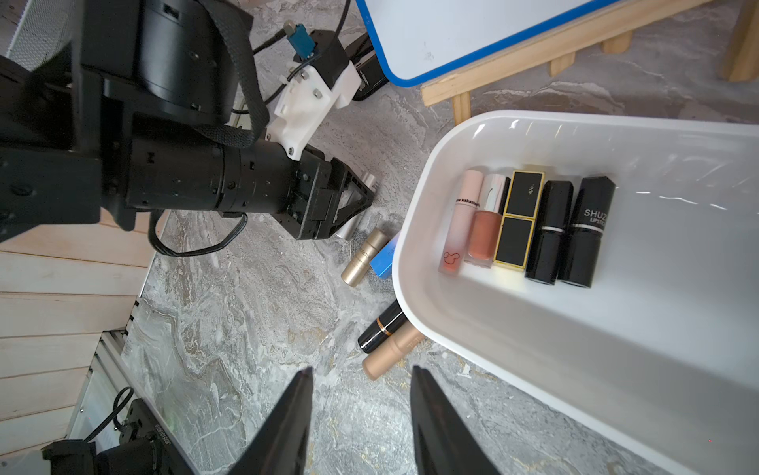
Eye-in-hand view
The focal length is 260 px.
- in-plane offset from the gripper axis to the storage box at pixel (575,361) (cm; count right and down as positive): [15.0, 7.7]
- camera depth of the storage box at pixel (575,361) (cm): 19.4
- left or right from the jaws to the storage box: right
